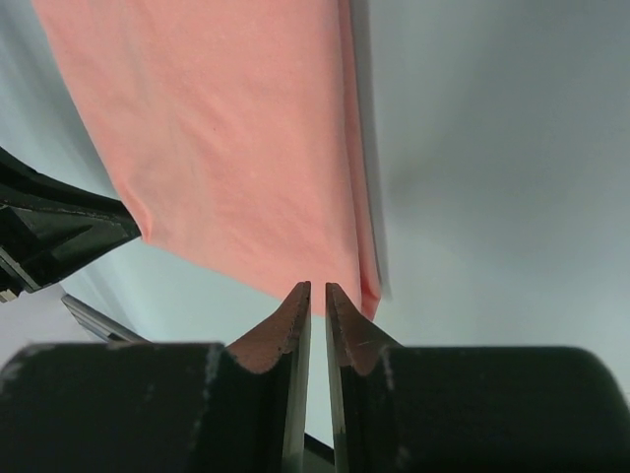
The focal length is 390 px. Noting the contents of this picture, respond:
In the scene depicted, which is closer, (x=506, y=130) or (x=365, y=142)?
(x=506, y=130)

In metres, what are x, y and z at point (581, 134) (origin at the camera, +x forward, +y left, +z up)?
(0.114, -0.078, 0.031)

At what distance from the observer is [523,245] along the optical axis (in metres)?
0.147

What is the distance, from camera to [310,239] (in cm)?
19.9

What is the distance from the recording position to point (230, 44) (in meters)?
0.159

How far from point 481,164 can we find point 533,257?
43mm

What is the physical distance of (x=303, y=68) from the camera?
14.4cm

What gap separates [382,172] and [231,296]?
8.58 inches

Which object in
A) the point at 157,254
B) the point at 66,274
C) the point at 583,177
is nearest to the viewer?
the point at 583,177

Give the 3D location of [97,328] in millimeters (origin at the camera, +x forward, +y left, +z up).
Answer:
(752, 437, -177)

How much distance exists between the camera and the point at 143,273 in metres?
0.459

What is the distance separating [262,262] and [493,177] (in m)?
0.146

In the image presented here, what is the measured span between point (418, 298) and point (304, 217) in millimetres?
72

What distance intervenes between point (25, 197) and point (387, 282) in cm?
24.6

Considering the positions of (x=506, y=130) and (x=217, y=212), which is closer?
(x=506, y=130)

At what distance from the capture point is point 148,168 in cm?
26.7

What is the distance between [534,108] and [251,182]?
0.435 feet

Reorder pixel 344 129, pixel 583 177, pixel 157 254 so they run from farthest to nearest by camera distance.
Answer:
pixel 157 254
pixel 344 129
pixel 583 177

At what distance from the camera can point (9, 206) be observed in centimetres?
25.4

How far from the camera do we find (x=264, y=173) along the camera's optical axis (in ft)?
0.632

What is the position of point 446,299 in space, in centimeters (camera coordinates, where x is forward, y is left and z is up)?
(18.8, -6.2, -2.9)

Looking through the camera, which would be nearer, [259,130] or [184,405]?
[184,405]

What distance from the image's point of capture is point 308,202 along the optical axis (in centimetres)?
18.5
